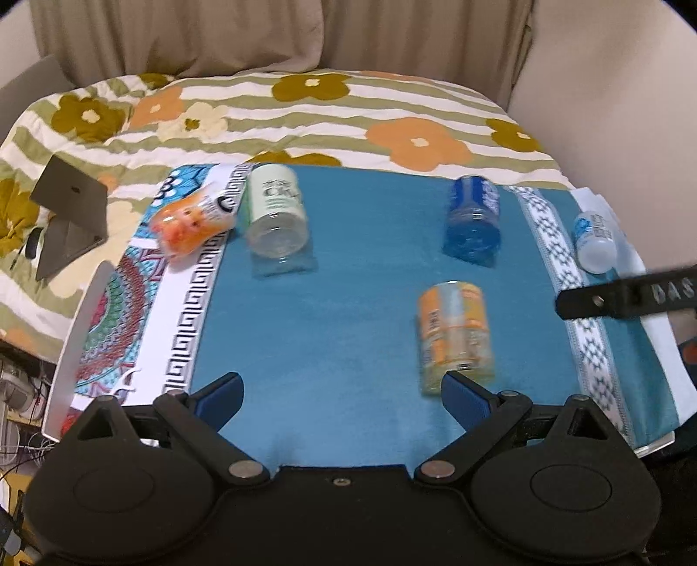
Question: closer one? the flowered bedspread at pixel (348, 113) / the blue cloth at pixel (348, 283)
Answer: Closer: the blue cloth

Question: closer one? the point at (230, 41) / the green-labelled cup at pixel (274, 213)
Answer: Closer: the green-labelled cup at pixel (274, 213)

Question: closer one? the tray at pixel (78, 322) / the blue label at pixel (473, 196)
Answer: Closer: the tray

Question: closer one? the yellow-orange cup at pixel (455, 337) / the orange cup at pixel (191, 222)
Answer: Closer: the yellow-orange cup

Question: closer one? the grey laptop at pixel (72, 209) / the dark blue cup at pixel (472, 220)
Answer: Closer: the dark blue cup

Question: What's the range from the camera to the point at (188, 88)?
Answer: It's 90.7 cm away.

